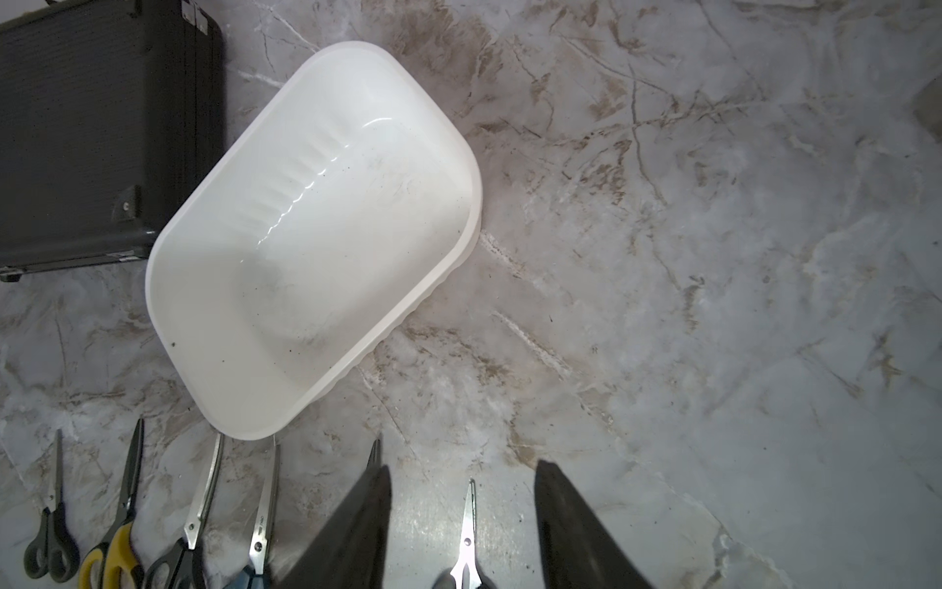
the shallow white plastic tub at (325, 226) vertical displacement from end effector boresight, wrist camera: Up 0.3 inches
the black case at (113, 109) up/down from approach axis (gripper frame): Up 3.6 inches
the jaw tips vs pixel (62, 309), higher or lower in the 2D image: Lower
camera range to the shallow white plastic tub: 11.3 inches
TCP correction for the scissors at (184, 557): Left 10.0 inches / down 9.6 inches
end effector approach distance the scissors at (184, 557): 4.0 inches
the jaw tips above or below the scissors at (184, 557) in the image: Above
